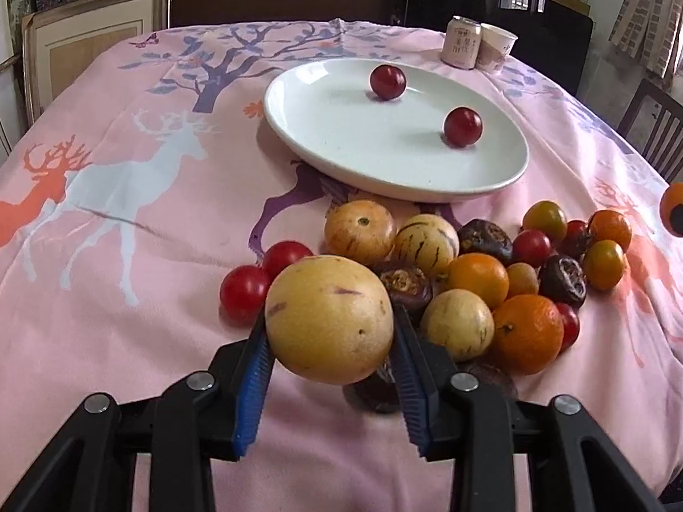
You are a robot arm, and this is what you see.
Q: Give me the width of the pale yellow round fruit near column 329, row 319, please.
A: 3.8 cm
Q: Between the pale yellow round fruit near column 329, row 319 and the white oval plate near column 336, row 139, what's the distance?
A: 24.3 cm
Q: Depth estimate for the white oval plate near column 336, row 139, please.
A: 31.1 cm
